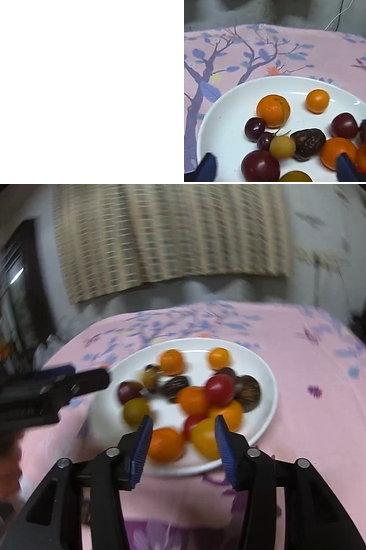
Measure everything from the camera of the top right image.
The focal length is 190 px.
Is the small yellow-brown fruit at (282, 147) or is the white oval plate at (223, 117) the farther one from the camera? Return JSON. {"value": "white oval plate"}
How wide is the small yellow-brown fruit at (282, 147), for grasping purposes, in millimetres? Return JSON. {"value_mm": 27}
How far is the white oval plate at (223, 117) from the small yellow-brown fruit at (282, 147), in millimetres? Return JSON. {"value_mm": 93}
